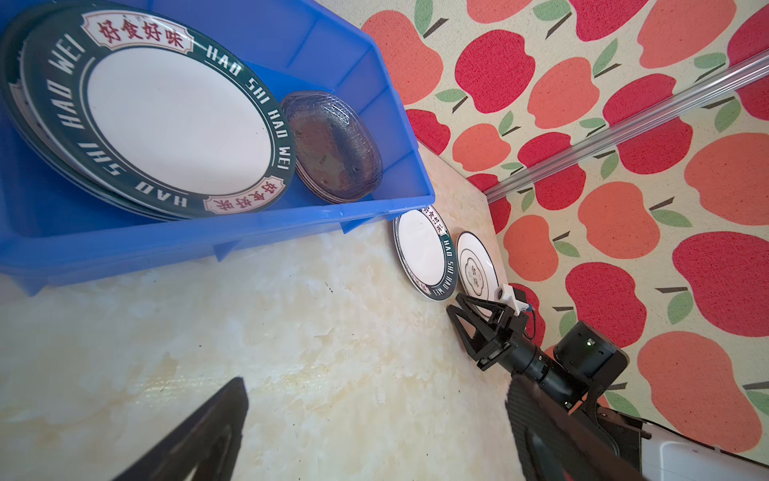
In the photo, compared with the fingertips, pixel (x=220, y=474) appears lower.
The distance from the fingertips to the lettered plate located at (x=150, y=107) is 27.6 centimetres.
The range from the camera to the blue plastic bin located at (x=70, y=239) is 11.1 centimetres.
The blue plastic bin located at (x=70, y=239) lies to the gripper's left.
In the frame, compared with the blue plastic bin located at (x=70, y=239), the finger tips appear lower.
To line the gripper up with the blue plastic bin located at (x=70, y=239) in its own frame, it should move 12.6 centimetres to the left and 3.7 centimetres up.
